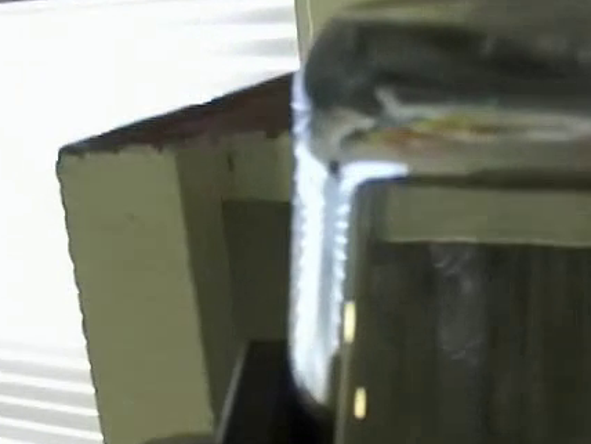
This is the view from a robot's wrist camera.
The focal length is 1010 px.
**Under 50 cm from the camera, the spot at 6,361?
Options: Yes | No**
No

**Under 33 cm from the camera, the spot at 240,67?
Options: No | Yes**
No

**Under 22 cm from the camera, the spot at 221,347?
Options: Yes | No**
No

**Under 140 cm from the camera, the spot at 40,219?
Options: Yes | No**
Yes

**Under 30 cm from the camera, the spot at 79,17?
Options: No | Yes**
No

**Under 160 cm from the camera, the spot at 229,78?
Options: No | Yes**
Yes

